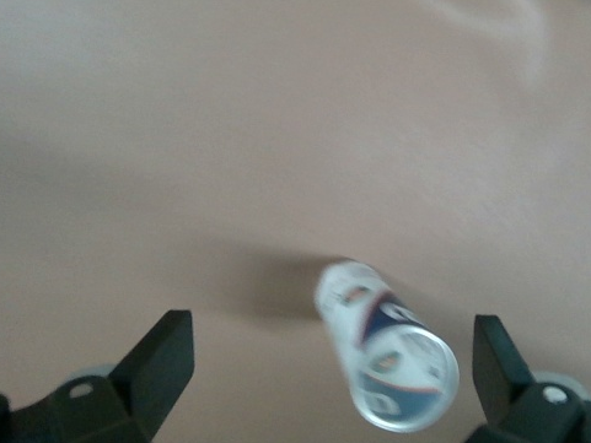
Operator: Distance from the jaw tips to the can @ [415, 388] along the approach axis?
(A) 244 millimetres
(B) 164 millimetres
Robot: (B) 164 millimetres
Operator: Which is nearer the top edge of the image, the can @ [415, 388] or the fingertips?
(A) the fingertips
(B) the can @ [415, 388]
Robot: (A) the fingertips
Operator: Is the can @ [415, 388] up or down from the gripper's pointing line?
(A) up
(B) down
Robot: (B) down
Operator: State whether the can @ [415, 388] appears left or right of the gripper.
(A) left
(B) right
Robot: (B) right
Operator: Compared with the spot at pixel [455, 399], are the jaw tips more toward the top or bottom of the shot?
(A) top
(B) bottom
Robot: (A) top
